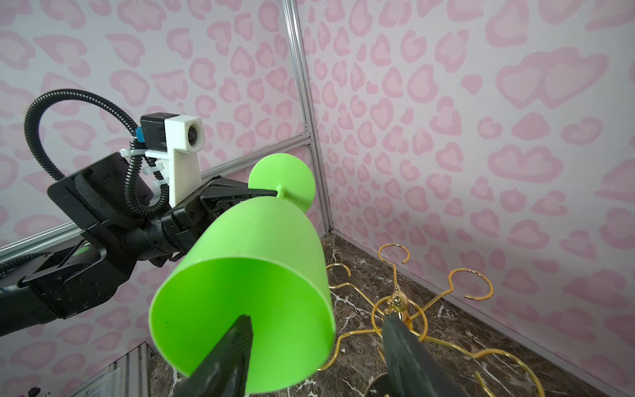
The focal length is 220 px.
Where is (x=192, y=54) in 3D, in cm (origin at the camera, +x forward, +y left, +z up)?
(57.8, 31.9, 35.4)

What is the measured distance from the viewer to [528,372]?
0.442 meters

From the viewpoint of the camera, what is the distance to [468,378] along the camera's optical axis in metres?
0.455

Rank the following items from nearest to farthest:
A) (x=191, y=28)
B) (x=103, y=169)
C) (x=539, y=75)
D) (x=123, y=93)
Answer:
(x=103, y=169), (x=539, y=75), (x=123, y=93), (x=191, y=28)

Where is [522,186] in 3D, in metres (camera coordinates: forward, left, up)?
(0.417, -0.387, 0.023)

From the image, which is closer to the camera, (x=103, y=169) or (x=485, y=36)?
(x=103, y=169)

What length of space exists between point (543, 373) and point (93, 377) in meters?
1.089

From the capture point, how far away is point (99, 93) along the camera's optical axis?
49.5cm

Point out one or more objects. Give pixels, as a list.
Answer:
- bowl (261, 268)

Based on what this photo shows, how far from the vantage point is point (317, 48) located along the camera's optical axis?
2.212ft

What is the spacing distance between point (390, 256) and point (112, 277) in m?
0.725

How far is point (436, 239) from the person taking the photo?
0.605 metres

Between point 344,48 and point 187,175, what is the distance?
1.828 ft

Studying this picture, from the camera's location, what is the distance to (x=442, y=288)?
650mm

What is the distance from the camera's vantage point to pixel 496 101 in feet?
1.316

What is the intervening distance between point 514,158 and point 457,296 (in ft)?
1.258

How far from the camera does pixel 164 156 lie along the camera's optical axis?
0.715 ft

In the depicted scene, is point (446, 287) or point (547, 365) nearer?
point (547, 365)
